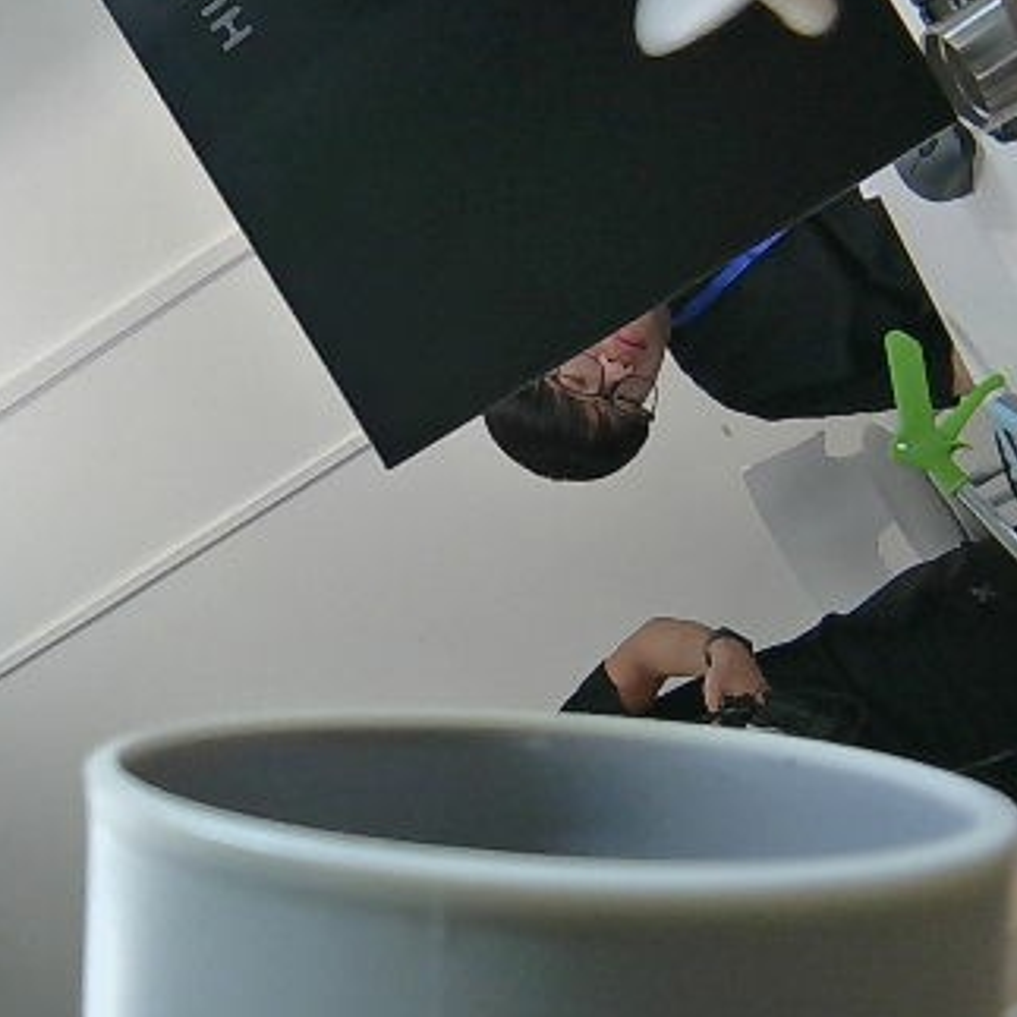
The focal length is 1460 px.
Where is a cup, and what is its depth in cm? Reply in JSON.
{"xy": [454, 990], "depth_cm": 10.1}
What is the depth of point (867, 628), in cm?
196.4
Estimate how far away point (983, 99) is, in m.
0.691
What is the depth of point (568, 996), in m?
0.100
